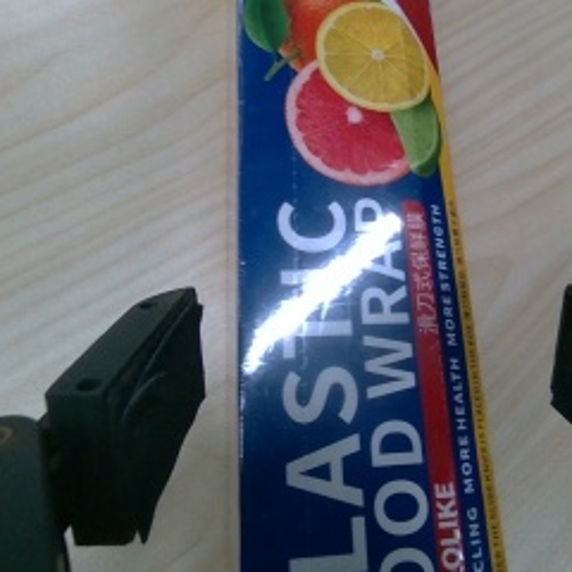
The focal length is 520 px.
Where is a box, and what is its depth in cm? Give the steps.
Pixel: (361, 358)
Edges: (239, 285), (465, 285)
Size in pixels = 465 − 239 = 226 px
Physical size ≈ 4.5 cm
Depth = focal length × physical size / size in pixels = 520 × 4.5 / 226 = 10.4 cm
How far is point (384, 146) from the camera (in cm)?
11.0
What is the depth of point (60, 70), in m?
0.158
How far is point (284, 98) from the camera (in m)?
0.109
